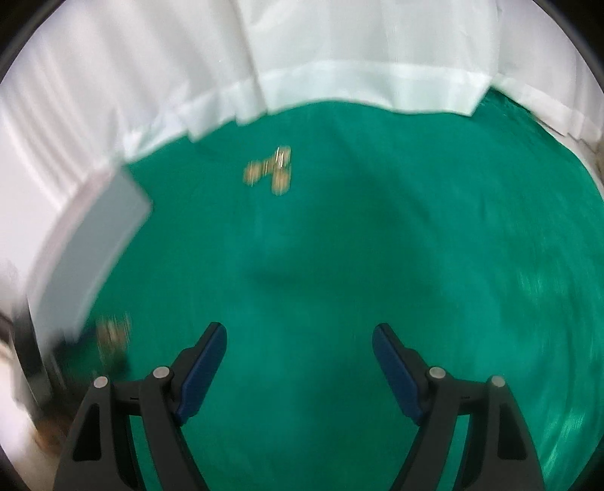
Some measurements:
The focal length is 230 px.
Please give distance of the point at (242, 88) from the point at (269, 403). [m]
0.506 m
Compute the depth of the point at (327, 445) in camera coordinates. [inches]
4.7 in
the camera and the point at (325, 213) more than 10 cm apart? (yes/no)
Yes
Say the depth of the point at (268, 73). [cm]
34.2 cm
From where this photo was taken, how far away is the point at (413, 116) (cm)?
29.9 cm
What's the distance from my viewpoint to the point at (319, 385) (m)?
0.145 m
